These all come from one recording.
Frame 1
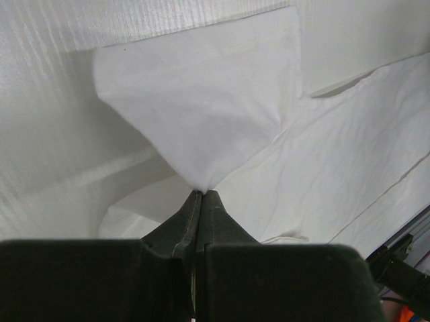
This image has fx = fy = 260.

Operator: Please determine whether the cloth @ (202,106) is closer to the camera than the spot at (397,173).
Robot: yes
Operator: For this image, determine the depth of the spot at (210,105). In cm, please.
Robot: 19.0
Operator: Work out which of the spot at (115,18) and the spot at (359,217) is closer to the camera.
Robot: spot at (115,18)
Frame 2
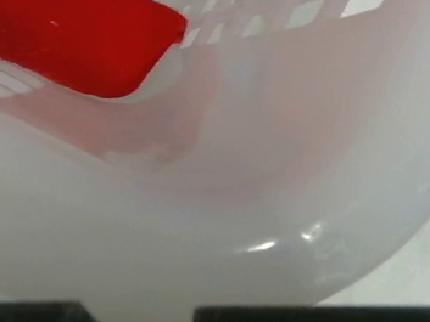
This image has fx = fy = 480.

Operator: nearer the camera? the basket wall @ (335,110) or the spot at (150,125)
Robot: basket wall @ (335,110)
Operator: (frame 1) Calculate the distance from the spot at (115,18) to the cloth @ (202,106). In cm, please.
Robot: 7.5
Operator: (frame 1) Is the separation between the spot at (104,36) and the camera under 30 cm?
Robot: yes
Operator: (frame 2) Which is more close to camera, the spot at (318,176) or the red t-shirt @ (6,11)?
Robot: spot at (318,176)
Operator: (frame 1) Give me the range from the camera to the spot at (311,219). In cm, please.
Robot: 32.7
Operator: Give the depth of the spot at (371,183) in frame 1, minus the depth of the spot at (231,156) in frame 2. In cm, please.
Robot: 31.9
